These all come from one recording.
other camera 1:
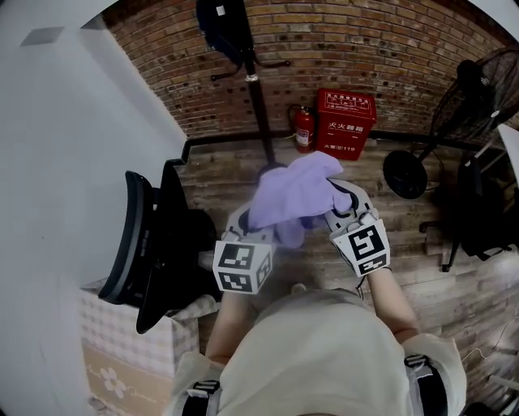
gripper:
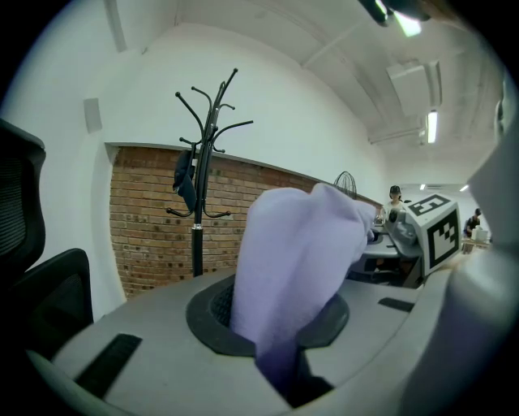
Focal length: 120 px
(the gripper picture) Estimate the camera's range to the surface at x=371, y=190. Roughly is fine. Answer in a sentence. The depth is 200 centimetres.
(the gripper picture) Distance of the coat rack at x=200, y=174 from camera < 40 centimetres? No.
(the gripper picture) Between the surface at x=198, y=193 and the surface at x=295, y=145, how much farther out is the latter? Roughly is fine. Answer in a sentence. It's 56 centimetres deeper.
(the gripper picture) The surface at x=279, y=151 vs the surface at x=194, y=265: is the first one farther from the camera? Yes.
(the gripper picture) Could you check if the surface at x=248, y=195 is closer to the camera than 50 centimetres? No.
